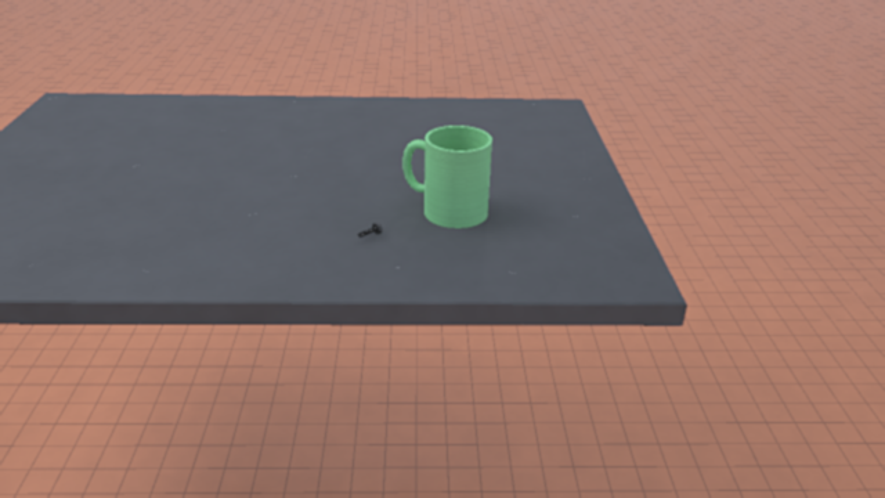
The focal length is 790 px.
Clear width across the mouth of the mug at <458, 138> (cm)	7.2 cm
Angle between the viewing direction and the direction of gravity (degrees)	59 degrees
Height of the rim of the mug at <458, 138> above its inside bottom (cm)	9.4 cm
